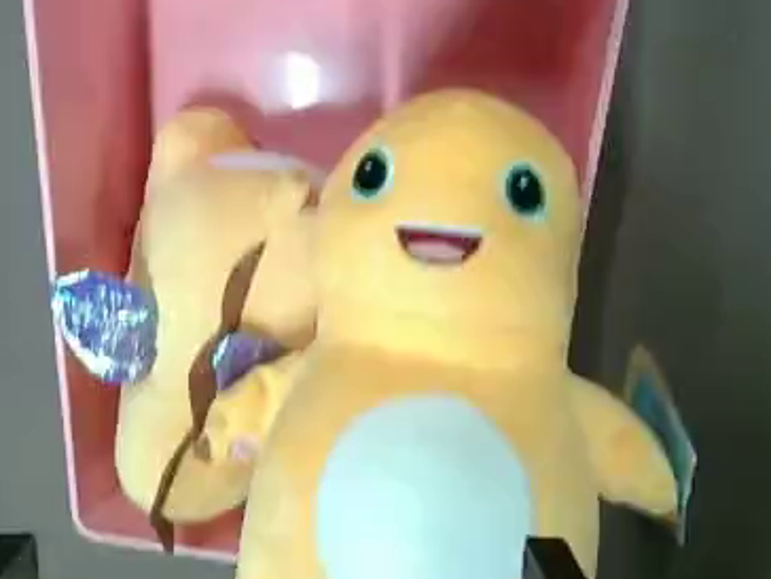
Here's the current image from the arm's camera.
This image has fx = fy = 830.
how far the yellow doll at x=433, y=435 from gripper fingers
In centimetres, please. Roughly is fine. Format: JSON Answer: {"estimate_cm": 14}
